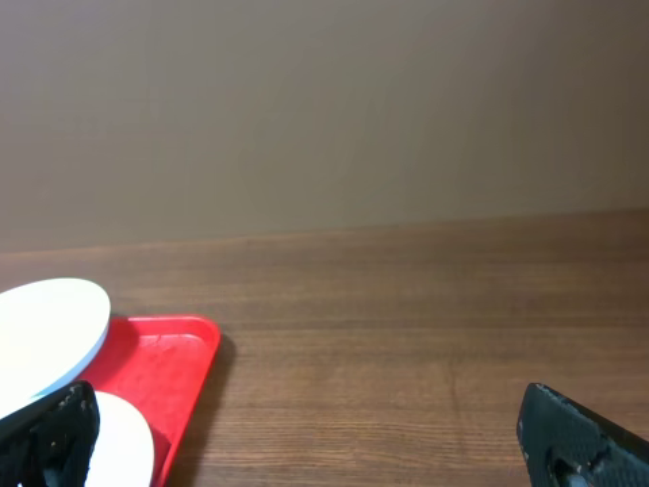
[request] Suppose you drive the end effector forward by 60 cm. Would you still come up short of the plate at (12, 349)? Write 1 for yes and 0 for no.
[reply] 0
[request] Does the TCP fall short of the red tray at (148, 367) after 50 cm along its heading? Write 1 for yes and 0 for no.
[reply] 0
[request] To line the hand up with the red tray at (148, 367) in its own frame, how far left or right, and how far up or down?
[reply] left 14.5 cm and down 19.3 cm
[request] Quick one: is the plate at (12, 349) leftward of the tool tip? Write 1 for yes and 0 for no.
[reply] 1
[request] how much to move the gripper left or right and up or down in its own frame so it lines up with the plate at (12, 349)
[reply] left 29.2 cm and down 20.2 cm
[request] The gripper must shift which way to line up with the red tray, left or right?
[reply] left
